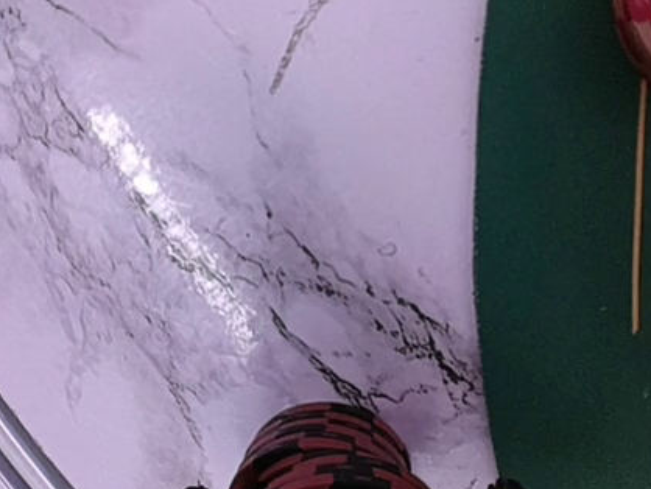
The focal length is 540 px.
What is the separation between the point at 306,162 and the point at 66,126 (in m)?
0.058

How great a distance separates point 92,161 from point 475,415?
0.105 metres

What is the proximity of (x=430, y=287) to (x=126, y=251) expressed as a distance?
6.8cm

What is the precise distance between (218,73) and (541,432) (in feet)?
0.356

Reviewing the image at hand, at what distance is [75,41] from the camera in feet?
0.362

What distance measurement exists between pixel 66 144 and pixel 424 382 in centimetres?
9.9

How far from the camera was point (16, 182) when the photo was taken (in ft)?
0.383

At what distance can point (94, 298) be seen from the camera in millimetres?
119

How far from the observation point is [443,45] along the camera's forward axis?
10.4 centimetres

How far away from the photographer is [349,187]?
0.363 feet

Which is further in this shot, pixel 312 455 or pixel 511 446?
pixel 511 446

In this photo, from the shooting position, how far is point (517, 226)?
0.351 ft

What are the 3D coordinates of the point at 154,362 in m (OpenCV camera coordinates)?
(-0.040, 0.028, 0.120)

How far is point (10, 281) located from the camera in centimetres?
12.1

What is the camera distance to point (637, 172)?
0.103 meters

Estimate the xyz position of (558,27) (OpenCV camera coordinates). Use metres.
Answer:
(0.049, -0.046, 0.100)

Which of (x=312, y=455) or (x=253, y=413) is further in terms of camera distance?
(x=253, y=413)

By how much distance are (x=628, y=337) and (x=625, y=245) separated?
0.071 feet

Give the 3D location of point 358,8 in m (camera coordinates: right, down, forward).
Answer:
(0.007, -0.049, 0.105)

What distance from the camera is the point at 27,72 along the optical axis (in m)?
0.112
